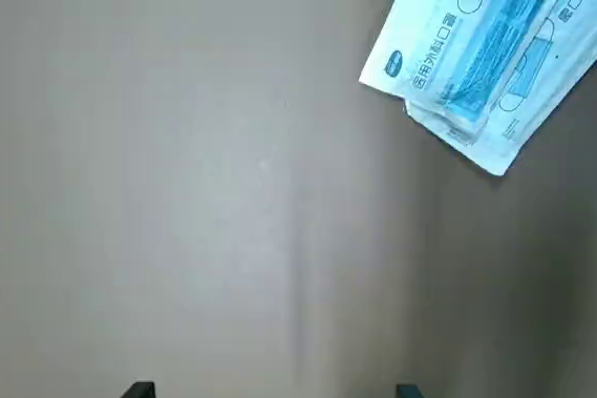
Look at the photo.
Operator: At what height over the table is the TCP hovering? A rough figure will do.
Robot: 15 in
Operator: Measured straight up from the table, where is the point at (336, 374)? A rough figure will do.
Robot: 0 in
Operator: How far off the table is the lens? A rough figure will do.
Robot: 20 in
